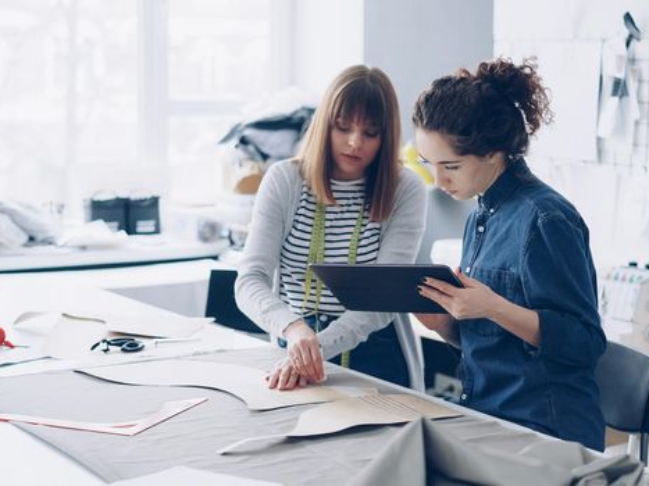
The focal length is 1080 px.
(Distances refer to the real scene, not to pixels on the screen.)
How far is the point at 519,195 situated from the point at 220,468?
30.8 inches

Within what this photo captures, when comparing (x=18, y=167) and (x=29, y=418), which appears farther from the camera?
(x=18, y=167)

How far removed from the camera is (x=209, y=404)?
1878 mm

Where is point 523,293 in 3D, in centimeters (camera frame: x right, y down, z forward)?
(36, 9, 192)

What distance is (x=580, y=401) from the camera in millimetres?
1910

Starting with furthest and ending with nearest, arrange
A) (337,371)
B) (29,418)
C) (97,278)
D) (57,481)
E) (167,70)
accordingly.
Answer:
(167,70)
(97,278)
(337,371)
(29,418)
(57,481)

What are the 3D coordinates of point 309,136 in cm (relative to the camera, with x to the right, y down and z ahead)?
(-4, -24, 248)

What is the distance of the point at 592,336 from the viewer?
190 centimetres

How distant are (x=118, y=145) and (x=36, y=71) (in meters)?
0.45

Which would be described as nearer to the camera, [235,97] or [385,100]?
[385,100]

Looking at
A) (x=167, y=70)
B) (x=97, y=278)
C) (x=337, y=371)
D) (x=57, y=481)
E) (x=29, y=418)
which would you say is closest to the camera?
(x=57, y=481)

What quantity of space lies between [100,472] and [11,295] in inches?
62.0

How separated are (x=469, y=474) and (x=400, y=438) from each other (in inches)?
3.7

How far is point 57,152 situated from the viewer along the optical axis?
422cm

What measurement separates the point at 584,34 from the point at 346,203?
53.9 inches

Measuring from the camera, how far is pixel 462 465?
1329mm

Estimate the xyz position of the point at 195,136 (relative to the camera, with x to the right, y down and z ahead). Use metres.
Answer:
(-0.54, -0.45, 4.55)

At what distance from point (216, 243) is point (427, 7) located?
127 cm

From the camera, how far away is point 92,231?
394cm

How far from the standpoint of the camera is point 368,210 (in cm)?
248

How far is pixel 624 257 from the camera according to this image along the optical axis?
11.0ft

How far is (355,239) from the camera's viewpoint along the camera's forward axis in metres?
2.48
